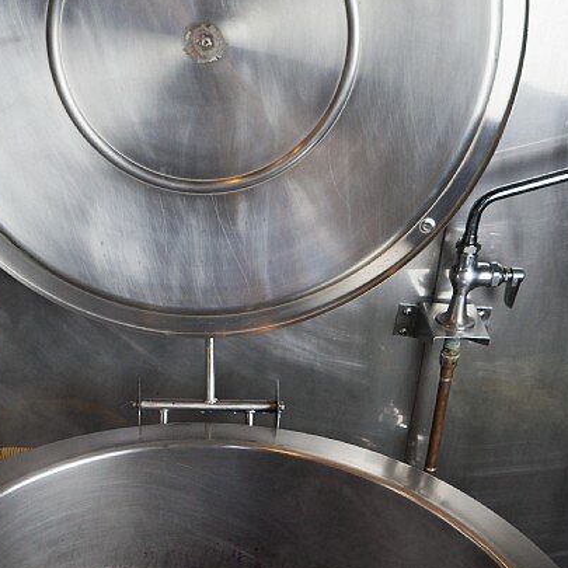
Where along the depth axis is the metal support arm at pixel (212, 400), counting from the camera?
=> Maybe 137.4 cm.
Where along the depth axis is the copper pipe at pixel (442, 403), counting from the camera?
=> Maybe 151.1 cm.
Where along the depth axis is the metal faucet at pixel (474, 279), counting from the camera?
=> Maybe 138.8 cm.
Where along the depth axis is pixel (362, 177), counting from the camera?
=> Maybe 126.6 cm.
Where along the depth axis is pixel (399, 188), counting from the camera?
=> Maybe 126.4 cm.
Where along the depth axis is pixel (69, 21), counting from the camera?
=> Maybe 120.5 cm.
